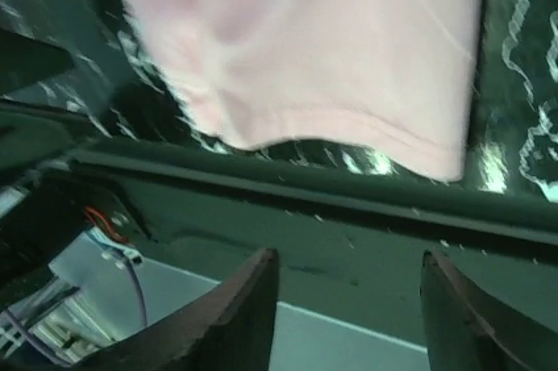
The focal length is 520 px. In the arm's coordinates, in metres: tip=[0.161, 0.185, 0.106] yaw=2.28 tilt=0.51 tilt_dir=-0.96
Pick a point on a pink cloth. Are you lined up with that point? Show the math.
Pink cloth: pixel (305, 5)
Where the gripper would land: (461, 95)
Offset right in the image ≈ -0.068 m
Offset up in the image ≈ 0.022 m
Image right, in the arm's axes = (cos(yaw), sin(yaw)) = (cos(2.28), sin(2.28)) = (-0.651, 0.759)
Image up, in the arm's axes = (-sin(yaw), cos(yaw)) = (-0.759, -0.651)
Move = offset right × image right + offset up × image up = -0.068 × (-0.651, 0.759) + 0.022 × (-0.759, -0.651) = (0.028, -0.066) m
Target = tip + move = (0.161, 0.185) + (0.028, -0.066) = (0.189, 0.119) m
Length of the move = √(0.028² + (-0.066)²) = 0.072 m
Lined up (within 0.02 m)? 0.072 ≥ 0.02, so no
